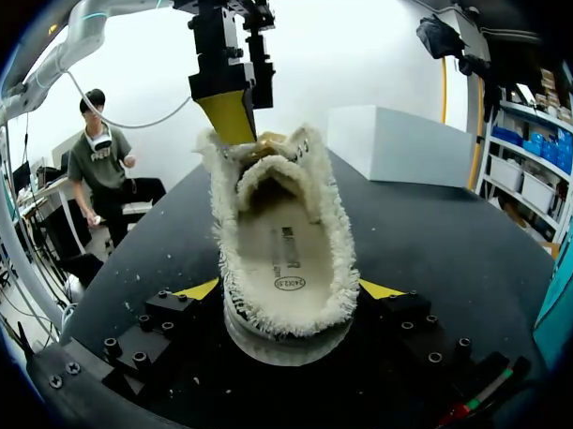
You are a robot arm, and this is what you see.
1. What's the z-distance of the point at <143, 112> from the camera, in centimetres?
118.0 centimetres
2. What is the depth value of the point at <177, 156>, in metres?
1.416 metres
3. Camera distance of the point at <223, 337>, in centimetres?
9.1 centimetres
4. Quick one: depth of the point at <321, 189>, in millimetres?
112 millimetres
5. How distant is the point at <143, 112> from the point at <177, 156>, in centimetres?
53.5 centimetres
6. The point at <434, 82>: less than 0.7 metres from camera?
no
